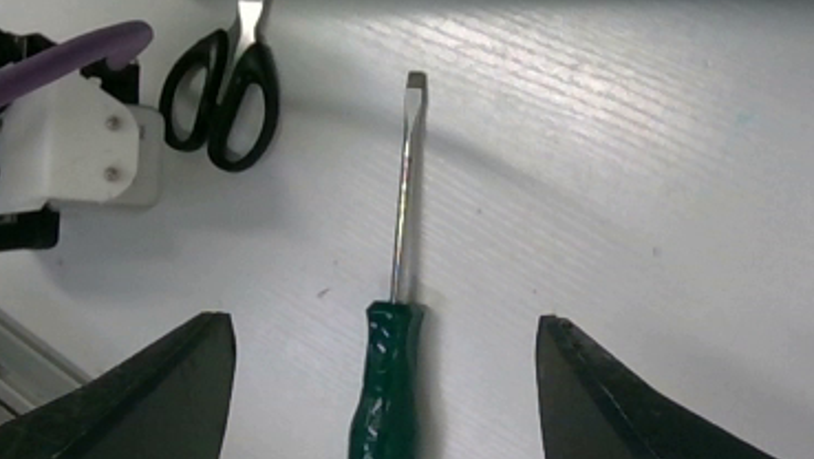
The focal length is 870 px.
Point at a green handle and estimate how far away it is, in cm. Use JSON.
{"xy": [387, 427], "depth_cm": 36.3}
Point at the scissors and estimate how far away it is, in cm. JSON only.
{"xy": [254, 69], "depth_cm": 40.1}
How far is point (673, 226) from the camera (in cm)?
33.7
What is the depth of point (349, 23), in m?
0.389
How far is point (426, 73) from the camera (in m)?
0.375
